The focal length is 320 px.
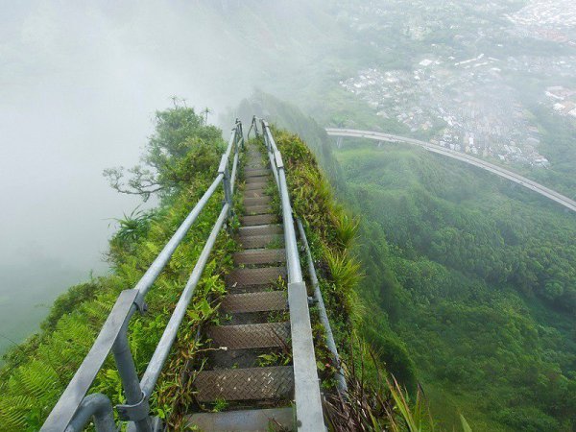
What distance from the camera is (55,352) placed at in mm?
2746

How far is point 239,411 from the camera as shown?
77.4 inches

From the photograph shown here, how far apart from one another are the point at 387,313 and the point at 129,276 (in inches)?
1075

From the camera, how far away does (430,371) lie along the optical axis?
2798 cm

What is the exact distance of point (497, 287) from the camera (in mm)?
48719

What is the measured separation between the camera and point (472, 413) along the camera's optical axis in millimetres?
23547

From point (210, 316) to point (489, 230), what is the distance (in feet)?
208

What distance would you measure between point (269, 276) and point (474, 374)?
32905 mm

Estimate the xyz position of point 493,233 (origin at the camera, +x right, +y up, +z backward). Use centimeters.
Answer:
(3502, -302, -5512)

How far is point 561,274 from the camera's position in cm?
4909

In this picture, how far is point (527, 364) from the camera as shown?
1262 inches

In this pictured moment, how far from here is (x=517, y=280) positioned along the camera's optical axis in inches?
1988

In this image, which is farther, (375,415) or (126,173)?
(126,173)

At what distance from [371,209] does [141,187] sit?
113 feet

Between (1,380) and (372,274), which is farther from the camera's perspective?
(372,274)

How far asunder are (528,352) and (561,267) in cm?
2405

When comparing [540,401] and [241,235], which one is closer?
[241,235]

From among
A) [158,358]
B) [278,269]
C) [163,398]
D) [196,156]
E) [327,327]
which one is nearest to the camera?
[158,358]

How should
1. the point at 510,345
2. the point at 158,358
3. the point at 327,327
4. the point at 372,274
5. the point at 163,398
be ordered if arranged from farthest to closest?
the point at 510,345 → the point at 372,274 → the point at 327,327 → the point at 163,398 → the point at 158,358

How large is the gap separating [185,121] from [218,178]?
12.9 meters

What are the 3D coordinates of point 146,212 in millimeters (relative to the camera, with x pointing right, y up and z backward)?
(-3136, 74, -7180)

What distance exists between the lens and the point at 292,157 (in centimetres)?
696

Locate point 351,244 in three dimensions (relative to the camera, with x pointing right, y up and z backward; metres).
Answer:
(0.87, -0.39, -4.41)
